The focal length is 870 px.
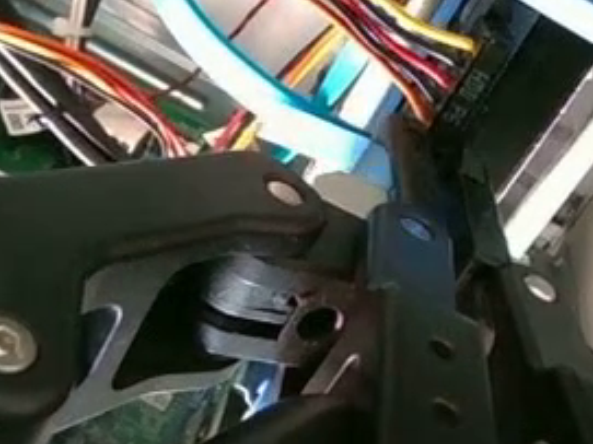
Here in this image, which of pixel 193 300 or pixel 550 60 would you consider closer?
pixel 193 300

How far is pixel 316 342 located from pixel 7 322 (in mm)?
46

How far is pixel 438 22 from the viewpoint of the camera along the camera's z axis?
156mm

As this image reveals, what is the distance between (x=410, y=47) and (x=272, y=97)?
29 millimetres

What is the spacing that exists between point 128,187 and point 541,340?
5.7cm

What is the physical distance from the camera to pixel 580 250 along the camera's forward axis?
303mm

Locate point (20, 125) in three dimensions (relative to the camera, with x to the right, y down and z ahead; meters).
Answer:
(-0.095, -0.033, 0.309)

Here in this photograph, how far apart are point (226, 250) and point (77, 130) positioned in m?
0.167

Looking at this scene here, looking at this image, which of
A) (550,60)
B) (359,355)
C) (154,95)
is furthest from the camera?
(154,95)

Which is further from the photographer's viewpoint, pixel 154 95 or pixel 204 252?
pixel 154 95

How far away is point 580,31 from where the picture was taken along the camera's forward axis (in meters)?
0.137

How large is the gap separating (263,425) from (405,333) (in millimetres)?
20

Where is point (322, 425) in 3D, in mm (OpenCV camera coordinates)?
(3, 20, 87)

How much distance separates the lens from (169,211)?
0.334ft

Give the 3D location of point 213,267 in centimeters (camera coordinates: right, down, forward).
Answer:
(-1.0, 0.6, 11.0)

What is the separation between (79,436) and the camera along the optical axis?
40.8cm

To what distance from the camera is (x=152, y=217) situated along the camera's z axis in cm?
10.0

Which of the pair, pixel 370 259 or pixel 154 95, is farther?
pixel 154 95

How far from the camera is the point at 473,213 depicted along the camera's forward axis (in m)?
0.137

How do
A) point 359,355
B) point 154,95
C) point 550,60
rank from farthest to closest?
point 154,95 > point 550,60 > point 359,355

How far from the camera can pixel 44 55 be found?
0.750ft

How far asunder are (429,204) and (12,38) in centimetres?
13.7

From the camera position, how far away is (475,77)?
153mm
